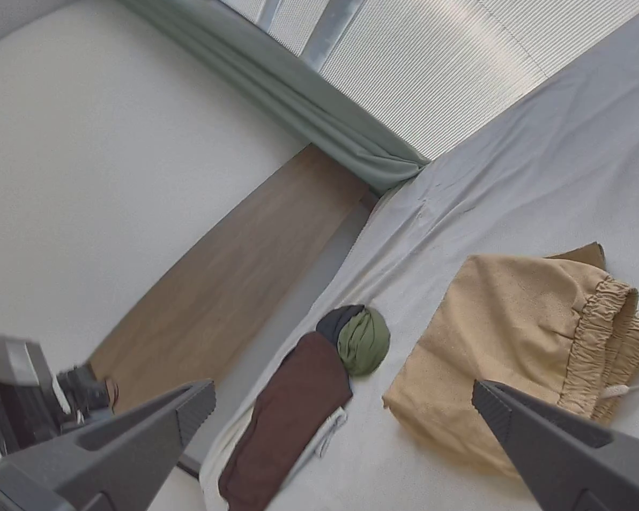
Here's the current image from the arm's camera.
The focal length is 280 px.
Q1. How much distance separates the camera from the spot at pixel [344, 319]?
A1. Approximately 591mm.

Q2. How far away from the viewer does the spot at pixel [446, 458] sit?
A2. The depth is 227mm.

Q3. How far away does the spot at pixel [537, 98] sit from the point where this was shot?
A3. Approximately 606mm.

Q4. What's farther from the viewpoint: the spot at pixel [505, 186] or the spot at pixel [277, 136]?
A4. It's the spot at pixel [277, 136].

Q5. Estimate the camera's range to the spot at pixel [459, 192].
A5. 644mm.

Q6. Camera-to-spot at pixel [372, 394] range?
A6. 407mm or so.

